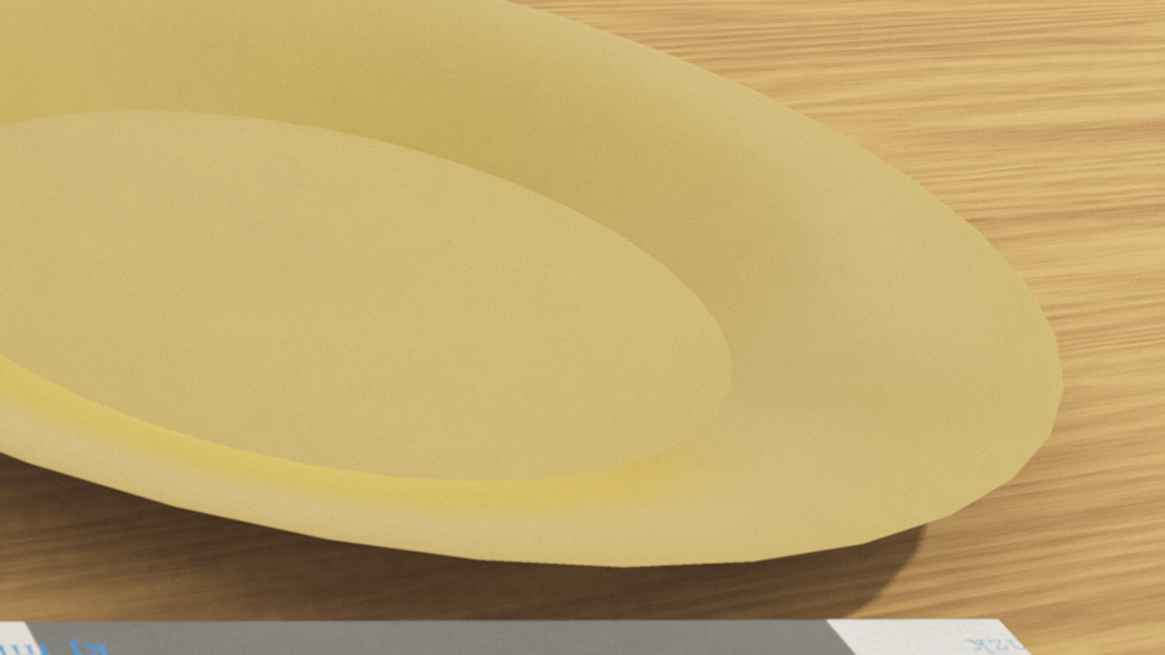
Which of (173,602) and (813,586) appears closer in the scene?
(173,602)

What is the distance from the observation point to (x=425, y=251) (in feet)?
2.119

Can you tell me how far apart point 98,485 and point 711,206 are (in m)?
0.149

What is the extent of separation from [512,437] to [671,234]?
0.087 meters

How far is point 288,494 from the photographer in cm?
53.8

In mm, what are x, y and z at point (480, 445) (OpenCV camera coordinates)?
(-14, 16, 586)

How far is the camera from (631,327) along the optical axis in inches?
25.05

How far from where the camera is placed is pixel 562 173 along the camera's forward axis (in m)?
0.683

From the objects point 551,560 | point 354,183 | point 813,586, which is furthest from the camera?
point 354,183

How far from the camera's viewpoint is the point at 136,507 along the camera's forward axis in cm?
55.5

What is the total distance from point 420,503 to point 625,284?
4.38 inches

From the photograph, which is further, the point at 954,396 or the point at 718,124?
the point at 718,124

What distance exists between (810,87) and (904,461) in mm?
190

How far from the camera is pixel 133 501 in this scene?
0.556 metres

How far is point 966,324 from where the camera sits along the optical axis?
2.095ft

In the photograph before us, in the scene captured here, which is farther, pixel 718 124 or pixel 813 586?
pixel 718 124

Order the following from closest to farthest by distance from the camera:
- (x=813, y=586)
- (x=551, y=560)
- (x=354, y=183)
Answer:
(x=551, y=560) < (x=813, y=586) < (x=354, y=183)

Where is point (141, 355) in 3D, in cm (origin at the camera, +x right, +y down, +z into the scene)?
(-6.1, 0.4, 58.9)

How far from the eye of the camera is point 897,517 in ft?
1.849

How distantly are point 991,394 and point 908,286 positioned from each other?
0.042 meters

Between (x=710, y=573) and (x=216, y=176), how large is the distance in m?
0.123

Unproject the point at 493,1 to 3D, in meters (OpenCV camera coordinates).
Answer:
(-0.015, -0.055, 0.720)

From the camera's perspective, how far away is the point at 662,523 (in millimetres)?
554
